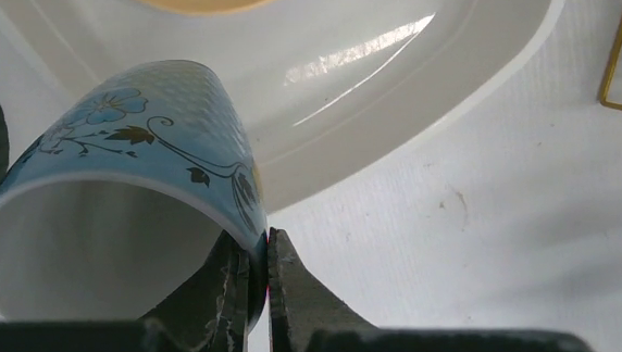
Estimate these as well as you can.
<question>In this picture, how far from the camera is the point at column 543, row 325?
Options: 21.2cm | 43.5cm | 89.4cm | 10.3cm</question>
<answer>43.5cm</answer>
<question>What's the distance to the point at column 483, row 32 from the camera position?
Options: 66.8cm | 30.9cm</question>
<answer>30.9cm</answer>
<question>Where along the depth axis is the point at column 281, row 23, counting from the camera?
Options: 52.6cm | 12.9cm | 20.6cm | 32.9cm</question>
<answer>32.9cm</answer>
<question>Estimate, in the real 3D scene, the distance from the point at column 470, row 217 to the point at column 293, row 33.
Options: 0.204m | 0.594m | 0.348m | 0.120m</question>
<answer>0.204m</answer>
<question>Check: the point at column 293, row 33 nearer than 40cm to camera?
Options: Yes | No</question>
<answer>Yes</answer>
